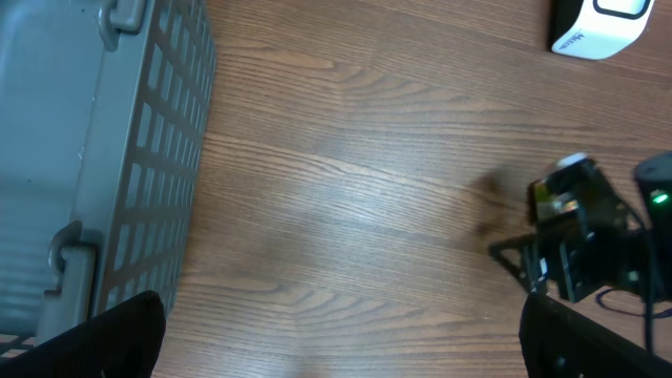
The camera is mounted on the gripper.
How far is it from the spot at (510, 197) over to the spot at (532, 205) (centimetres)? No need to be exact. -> Best guess: 3 centimetres.
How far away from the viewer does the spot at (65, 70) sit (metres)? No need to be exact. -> Looks like 0.39 metres.
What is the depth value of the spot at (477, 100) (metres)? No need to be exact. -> The spot at (477, 100) sits about 0.45 metres away.
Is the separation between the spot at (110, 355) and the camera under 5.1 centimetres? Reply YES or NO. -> NO
